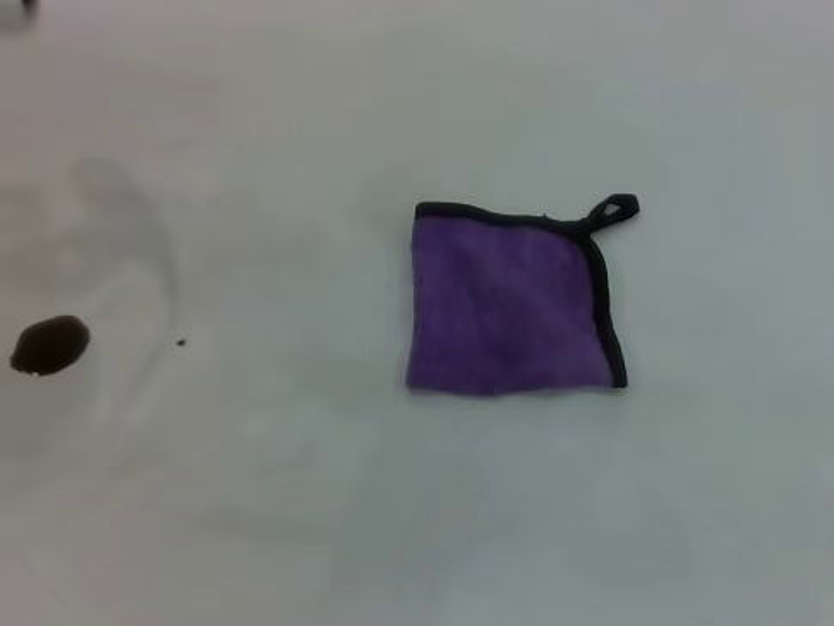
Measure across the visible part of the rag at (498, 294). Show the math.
Physical size ≈ 10.7 cm
Edge pixels: (414, 294), (608, 294)
Size in pixels = 608 − 414 = 194 px
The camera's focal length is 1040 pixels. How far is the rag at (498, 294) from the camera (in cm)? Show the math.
Distance = focal length × physical size / size in pixels = 1040 × 10.7 / 194 = 57.4 cm
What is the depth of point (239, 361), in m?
0.559
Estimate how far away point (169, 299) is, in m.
0.579
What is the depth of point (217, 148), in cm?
63.7
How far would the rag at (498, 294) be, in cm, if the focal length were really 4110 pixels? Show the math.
Distance = focal length × physical size / size in pixels = 4110 × 10.7 / 194 = 226.7 cm
